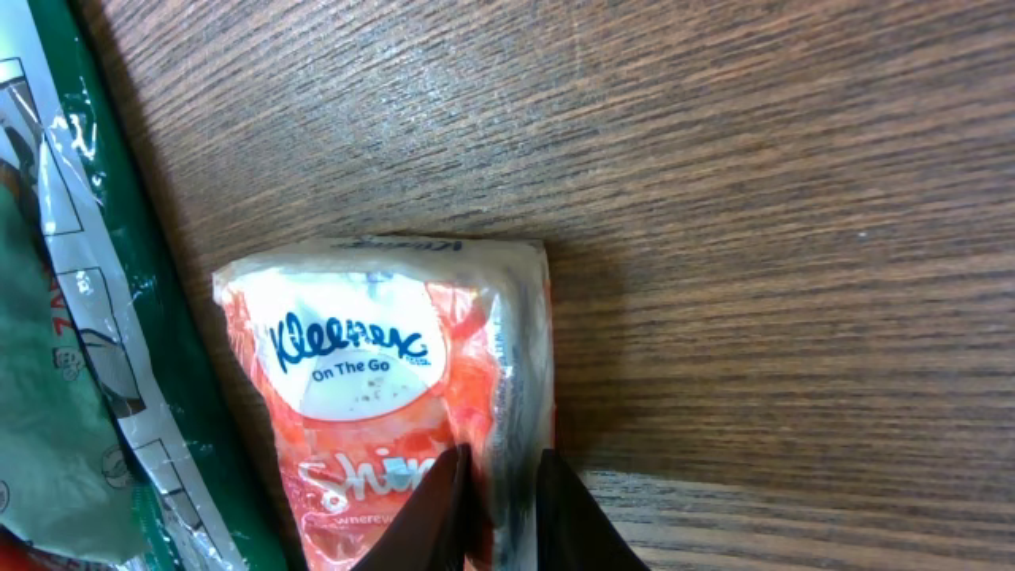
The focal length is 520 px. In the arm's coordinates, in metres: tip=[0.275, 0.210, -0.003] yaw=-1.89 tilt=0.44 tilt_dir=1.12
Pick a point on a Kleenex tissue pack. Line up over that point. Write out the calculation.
Kleenex tissue pack: pixel (381, 375)
Where the gripper would land: (501, 473)
Error right in the picture: about -0.017 m
Error up in the picture: about 0.022 m
Picture right, in the arm's axes = (cos(yaw), sin(yaw)) = (cos(-1.89), sin(-1.89)) = (-0.314, -0.949)
Picture up, in the arm's axes = (-sin(yaw), cos(yaw)) = (0.949, -0.314)
Move = error right * picture right + error up * picture up = -0.017 * (-0.314, -0.949) + 0.022 * (0.949, -0.314) = (0.026, 0.009) m
Goal = tip + move = (0.275, 0.210) + (0.026, 0.009) = (0.301, 0.219) m
Distance to move = sqrt(0.026^2 + 0.009^2) = 0.028 m
Lined up before the move (within 0.02 m)? 0.028 >= 0.02, so no
